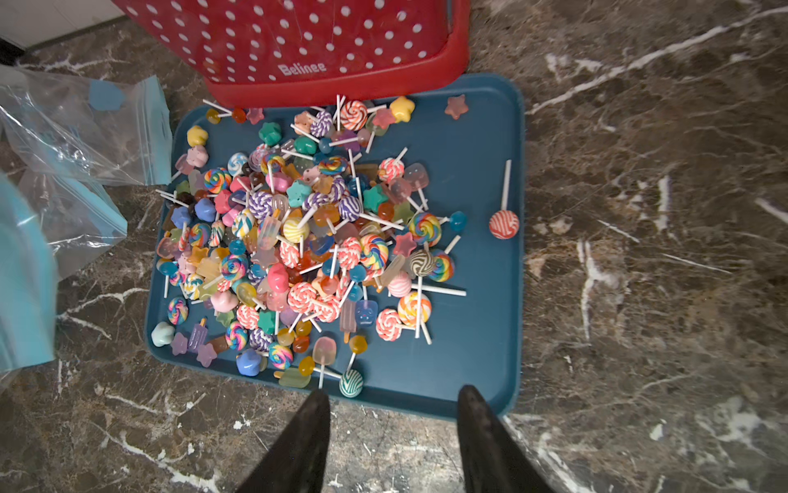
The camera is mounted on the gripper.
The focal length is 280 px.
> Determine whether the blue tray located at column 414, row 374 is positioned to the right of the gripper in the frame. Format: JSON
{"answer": true}
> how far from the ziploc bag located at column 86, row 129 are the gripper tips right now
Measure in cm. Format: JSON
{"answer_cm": 39.4}
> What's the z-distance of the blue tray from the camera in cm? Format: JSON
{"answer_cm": 23.2}
